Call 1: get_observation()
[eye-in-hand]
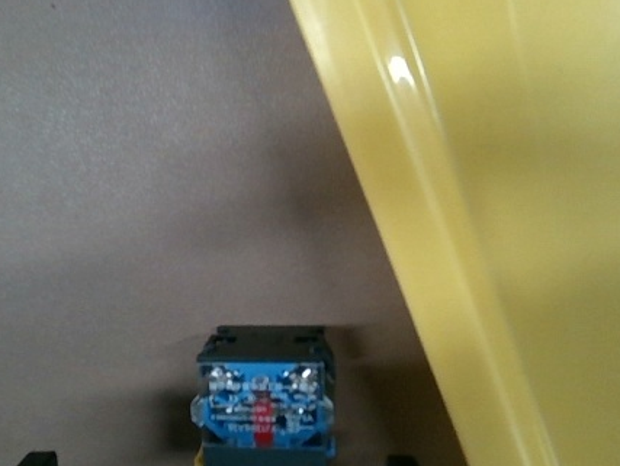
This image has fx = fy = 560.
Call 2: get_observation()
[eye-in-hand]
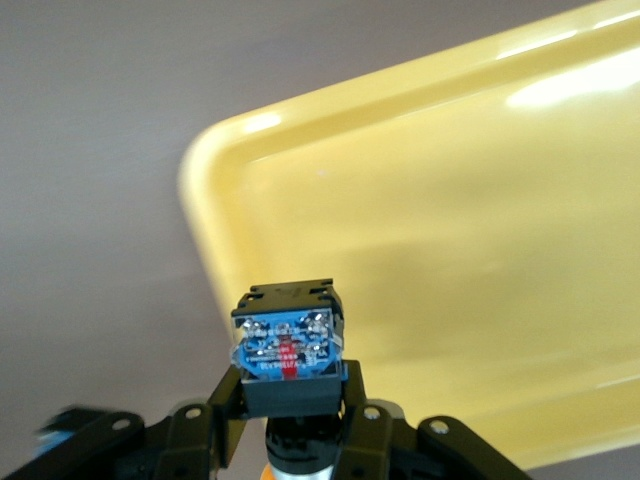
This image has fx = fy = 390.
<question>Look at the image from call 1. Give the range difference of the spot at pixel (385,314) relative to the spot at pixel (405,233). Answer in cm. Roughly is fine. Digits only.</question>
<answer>4</answer>
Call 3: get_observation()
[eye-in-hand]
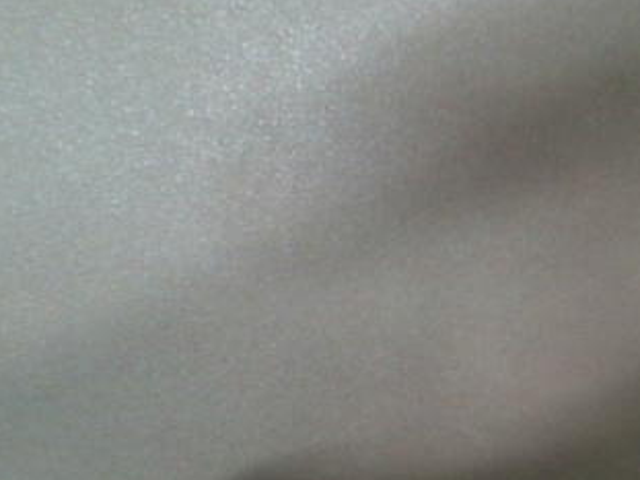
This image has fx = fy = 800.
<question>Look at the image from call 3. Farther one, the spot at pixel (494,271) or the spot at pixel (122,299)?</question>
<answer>spot at pixel (122,299)</answer>
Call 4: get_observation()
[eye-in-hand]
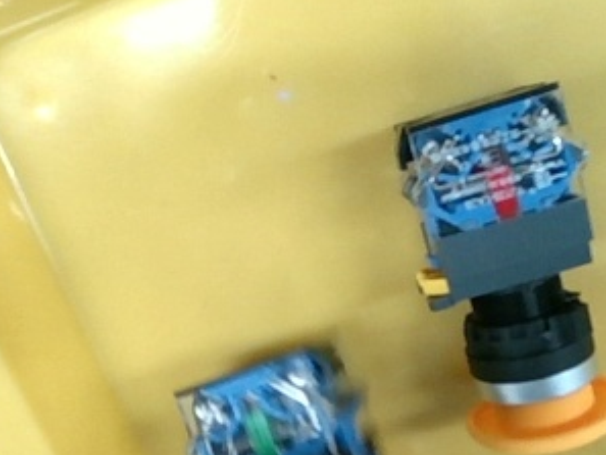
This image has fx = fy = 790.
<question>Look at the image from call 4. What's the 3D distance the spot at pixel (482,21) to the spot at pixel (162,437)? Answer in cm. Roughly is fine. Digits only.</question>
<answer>13</answer>
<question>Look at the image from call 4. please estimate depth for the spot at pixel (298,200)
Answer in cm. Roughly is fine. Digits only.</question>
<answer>20</answer>
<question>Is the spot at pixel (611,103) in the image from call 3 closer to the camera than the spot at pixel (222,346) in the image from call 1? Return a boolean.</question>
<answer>True</answer>
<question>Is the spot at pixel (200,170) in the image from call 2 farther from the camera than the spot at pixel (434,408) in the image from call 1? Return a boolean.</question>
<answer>True</answer>
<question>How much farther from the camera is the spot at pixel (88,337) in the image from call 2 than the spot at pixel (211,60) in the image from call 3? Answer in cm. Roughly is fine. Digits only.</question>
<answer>13</answer>
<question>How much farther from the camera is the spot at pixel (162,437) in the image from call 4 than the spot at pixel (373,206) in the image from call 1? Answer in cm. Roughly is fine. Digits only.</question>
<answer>8</answer>
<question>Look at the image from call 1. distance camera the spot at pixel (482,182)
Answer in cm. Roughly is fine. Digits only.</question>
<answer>16</answer>
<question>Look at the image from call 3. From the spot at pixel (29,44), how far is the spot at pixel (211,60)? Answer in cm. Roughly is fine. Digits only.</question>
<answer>3</answer>
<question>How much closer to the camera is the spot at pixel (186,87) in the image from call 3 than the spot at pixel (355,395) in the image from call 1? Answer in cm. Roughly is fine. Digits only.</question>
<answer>3</answer>
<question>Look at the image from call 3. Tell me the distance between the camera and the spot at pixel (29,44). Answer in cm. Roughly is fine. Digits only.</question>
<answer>15</answer>
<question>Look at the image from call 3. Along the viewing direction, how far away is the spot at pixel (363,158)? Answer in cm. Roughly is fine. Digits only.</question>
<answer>14</answer>
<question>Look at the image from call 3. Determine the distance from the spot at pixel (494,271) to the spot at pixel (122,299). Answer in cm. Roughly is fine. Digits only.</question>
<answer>7</answer>
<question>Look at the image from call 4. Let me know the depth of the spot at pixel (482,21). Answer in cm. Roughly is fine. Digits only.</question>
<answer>19</answer>
